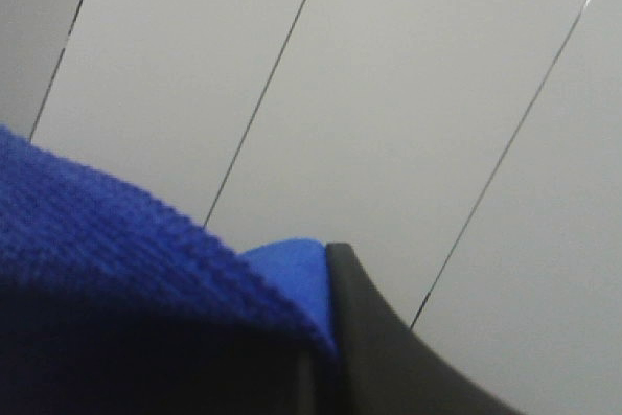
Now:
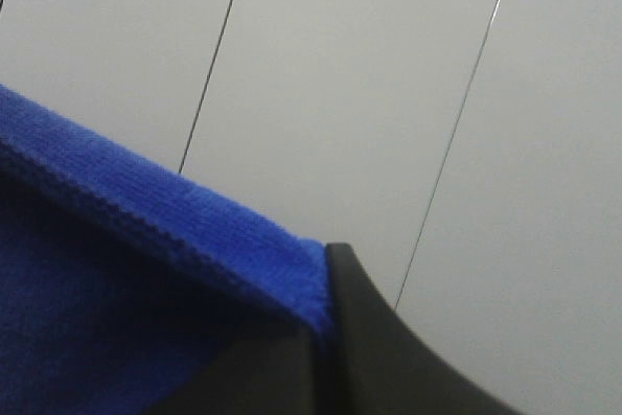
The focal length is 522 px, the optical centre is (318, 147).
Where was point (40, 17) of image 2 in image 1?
out of view
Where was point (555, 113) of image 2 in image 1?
out of view
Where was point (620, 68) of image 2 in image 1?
out of view
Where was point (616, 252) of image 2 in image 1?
out of view
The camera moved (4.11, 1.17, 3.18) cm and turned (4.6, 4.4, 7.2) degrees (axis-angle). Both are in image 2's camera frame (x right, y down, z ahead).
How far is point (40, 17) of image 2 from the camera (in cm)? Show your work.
Match in image 1: out of view, so can't triangulate
Estimated depth ≈ 91.3 cm
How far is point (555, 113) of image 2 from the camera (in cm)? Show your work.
Match in image 1: out of view, so can't triangulate
Estimated depth ≈ 82.7 cm
